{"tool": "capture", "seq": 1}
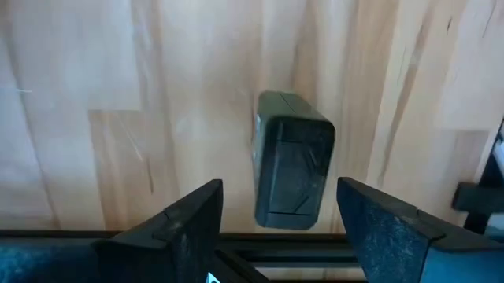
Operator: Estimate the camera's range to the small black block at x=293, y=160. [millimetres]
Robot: 110 mm
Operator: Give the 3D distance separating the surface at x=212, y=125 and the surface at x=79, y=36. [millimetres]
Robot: 108 mm
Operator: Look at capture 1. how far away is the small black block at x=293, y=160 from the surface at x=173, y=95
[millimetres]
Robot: 117 mm
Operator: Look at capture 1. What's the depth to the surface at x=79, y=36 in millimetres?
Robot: 171 mm
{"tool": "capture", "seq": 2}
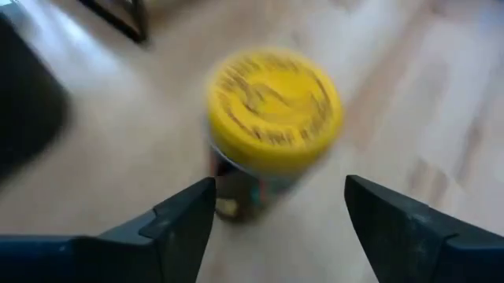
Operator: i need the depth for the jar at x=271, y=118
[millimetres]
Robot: 87 mm
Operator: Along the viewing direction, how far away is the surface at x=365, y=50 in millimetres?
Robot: 266 mm
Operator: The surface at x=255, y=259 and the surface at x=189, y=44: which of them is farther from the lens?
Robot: the surface at x=189, y=44
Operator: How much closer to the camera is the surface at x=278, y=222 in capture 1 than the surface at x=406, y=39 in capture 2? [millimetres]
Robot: 167 mm
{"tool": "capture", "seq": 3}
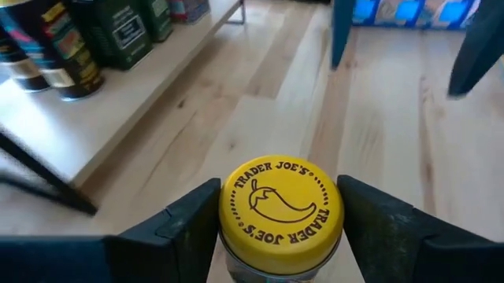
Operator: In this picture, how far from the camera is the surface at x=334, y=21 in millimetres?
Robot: 120 mm
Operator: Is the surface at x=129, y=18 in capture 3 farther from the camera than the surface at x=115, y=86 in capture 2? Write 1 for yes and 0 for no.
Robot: 1
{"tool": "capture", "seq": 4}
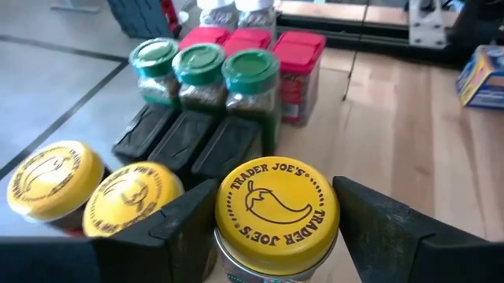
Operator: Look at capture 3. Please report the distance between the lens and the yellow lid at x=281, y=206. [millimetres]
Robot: 87 mm
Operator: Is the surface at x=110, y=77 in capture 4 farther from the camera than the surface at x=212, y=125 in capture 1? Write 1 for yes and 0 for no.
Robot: 1
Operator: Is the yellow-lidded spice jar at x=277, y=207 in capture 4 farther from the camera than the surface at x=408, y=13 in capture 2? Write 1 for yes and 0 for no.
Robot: 0
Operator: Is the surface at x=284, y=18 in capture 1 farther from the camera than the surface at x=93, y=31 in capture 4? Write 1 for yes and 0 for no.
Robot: 0
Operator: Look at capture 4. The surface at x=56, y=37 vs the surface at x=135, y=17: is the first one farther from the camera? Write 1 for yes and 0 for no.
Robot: 1
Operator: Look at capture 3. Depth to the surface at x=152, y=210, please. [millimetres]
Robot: 234 mm
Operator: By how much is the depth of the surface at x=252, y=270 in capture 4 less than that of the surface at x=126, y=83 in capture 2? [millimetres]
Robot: 119 mm
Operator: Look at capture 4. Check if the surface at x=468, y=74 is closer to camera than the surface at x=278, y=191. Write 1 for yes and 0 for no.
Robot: 0
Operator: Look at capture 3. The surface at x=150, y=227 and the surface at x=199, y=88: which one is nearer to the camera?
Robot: the surface at x=150, y=227
